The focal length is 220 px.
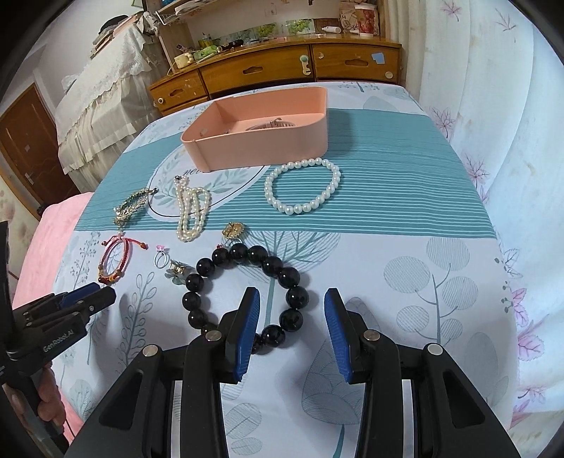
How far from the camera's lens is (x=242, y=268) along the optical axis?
0.169m

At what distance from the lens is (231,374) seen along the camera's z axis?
0.063m

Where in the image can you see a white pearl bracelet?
(303, 185)

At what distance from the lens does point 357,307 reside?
0.454 feet

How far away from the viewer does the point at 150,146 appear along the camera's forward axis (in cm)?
35.8

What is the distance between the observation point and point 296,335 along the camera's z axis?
0.136 meters

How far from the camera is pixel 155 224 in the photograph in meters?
0.218

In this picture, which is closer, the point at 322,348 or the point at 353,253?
the point at 322,348

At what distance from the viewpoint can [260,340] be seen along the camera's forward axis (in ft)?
0.425

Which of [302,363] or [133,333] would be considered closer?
[302,363]

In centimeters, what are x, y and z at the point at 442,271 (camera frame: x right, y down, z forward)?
(11.8, 2.3, 13.7)

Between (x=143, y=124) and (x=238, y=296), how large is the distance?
1.300 meters

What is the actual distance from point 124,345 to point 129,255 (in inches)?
4.11

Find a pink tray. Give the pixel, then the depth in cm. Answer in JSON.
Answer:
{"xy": [261, 148], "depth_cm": 21.2}

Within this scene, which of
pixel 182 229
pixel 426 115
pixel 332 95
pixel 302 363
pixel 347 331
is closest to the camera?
pixel 347 331

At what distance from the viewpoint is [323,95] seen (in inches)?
9.69

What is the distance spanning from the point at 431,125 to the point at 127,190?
0.500 meters

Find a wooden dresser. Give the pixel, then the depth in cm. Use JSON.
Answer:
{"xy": [282, 67], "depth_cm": 66.4}

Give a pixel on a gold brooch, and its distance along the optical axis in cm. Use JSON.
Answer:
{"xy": [233, 230], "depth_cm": 18.4}

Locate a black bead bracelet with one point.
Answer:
(288, 277)

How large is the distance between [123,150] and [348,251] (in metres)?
1.525

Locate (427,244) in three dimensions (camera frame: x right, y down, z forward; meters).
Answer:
(0.111, 0.002, 0.152)
